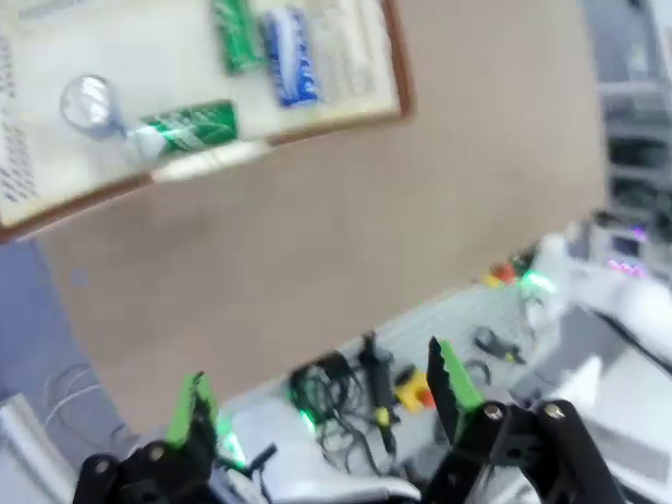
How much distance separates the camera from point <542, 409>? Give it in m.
approx. 0.095 m

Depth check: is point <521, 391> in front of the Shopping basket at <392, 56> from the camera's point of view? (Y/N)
N

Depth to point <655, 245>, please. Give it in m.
approx. 2.277 m

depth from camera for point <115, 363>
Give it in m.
approx. 0.464 m

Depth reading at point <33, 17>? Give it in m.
approx. 0.296 m

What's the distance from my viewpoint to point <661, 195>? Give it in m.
approx. 2.032 m

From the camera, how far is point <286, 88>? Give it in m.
approx. 0.454 m

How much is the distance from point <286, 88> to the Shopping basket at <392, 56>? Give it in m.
approx. 0.164 m

